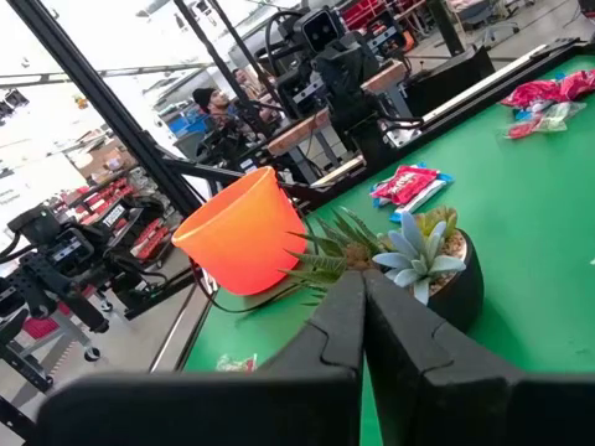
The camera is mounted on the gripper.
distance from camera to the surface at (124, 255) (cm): 91.5
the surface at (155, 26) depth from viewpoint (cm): 432.1
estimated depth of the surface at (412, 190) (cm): 58.3
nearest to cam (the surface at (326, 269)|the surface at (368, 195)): surface at (326, 269)
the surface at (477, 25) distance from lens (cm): 461.6
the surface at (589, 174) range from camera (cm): 38.6
